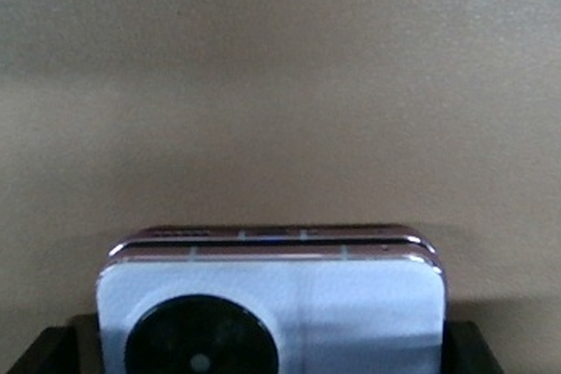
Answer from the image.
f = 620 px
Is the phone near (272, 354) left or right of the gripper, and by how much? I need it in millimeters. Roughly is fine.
right by 4
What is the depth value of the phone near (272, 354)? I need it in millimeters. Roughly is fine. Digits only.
132
